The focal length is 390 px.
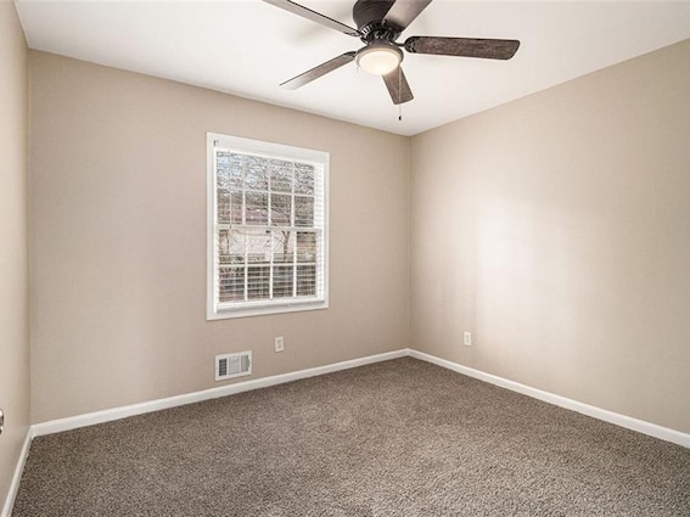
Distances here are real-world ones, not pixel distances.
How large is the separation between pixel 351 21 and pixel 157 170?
5.72ft

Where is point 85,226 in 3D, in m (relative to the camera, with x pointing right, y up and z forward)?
(-1.79, 0.22, 2.63)

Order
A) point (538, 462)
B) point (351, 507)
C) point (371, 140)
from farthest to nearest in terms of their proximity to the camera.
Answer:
point (371, 140), point (538, 462), point (351, 507)

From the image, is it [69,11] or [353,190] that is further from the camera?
[353,190]

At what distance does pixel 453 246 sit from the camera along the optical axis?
400 centimetres

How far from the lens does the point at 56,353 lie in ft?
8.33

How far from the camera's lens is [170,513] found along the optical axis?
70.5 inches

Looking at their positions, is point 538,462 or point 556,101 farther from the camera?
point 556,101

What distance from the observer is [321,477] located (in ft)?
6.91

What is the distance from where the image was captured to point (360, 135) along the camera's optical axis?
4094mm

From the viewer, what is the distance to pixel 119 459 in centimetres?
223

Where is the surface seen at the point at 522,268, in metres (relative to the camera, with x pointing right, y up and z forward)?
(1.52, -0.08, 3.41)

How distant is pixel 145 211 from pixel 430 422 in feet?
8.48

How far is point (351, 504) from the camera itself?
1893mm

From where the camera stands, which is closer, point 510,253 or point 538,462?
point 538,462

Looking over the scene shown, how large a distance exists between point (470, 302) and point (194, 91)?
10.1 feet

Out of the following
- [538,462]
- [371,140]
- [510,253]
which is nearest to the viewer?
[538,462]

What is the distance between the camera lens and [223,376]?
3.23m

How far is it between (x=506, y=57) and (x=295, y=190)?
2.11 meters

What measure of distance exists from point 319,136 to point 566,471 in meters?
3.20

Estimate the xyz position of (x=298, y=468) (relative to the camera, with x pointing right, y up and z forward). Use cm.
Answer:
(-26, -118, 218)

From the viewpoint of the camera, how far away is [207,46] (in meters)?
2.48

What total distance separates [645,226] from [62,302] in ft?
12.9
